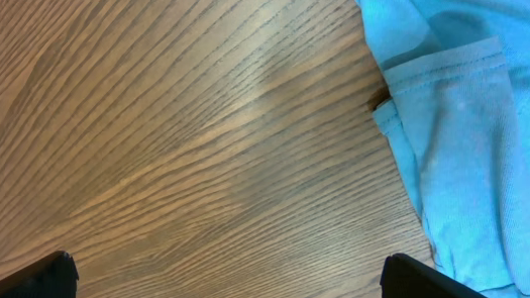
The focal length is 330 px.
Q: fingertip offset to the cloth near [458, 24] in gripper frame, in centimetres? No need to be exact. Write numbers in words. right: twelve centimetres, up: six centimetres, forward: twelve centimetres
